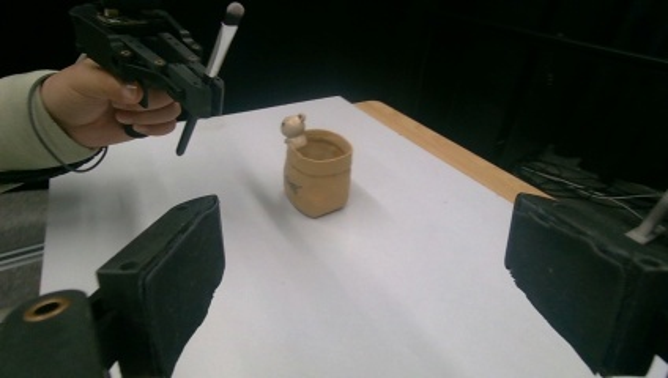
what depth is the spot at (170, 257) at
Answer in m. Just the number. 0.066
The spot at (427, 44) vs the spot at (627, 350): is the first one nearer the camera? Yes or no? no
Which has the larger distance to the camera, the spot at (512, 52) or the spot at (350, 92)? spot at (512, 52)
